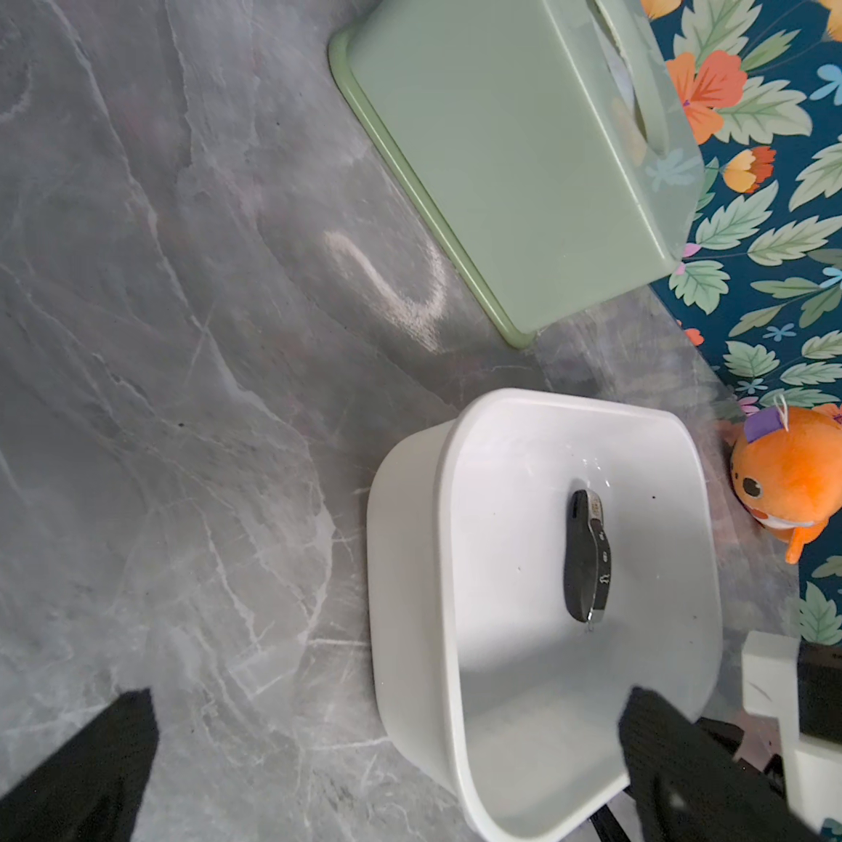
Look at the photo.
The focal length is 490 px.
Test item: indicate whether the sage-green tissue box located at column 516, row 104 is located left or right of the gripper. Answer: right
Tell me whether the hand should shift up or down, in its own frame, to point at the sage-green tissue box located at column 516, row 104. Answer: up
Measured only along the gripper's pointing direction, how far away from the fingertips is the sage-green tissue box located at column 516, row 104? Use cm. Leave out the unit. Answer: 19.7
